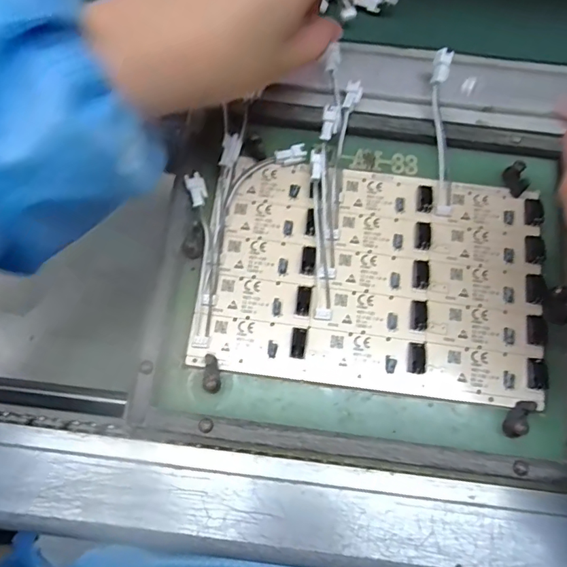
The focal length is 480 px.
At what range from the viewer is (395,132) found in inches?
11.57

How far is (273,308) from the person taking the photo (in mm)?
269

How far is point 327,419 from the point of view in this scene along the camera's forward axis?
0.255 m

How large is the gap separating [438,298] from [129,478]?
7.52 inches

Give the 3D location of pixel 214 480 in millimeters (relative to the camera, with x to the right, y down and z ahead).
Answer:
(-34, 98, 237)

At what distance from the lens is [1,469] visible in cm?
23.6

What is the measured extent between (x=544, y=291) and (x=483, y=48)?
0.570ft

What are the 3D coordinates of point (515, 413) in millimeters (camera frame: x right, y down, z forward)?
(124, 69, 254)

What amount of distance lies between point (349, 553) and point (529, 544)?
8.8cm

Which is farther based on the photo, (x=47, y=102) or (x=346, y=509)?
(x=346, y=509)

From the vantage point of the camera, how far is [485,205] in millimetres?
290

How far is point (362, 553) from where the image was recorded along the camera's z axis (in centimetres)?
22.8

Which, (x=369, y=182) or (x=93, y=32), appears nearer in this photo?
(x=93, y=32)

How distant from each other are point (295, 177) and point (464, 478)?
0.193 m

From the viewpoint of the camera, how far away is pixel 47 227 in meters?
0.198

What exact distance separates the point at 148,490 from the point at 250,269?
0.127 m

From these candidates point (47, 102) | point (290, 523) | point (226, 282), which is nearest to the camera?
point (47, 102)

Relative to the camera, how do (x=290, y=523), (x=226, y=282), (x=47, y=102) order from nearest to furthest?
(x=47, y=102) → (x=290, y=523) → (x=226, y=282)

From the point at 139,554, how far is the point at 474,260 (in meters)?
0.356

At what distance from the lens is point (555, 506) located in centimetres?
24.0

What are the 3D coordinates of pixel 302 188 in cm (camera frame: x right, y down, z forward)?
(1.2, -5.8, 29.0)

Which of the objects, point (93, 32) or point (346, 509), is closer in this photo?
point (93, 32)

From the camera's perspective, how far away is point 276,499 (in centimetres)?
23.6
